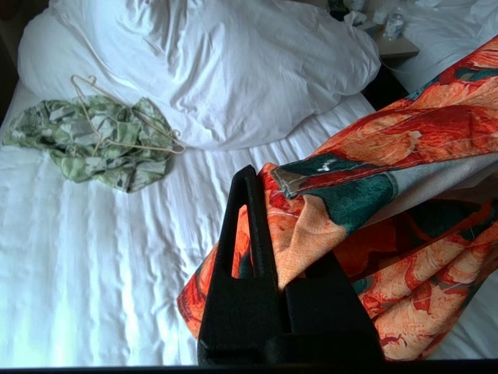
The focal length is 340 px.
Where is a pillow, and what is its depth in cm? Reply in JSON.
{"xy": [243, 66], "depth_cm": 85.3}
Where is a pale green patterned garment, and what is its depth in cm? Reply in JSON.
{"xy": [51, 128], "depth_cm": 90.9}
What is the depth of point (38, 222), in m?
0.772
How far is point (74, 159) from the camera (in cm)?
86.0
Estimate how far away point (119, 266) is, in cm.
70.9
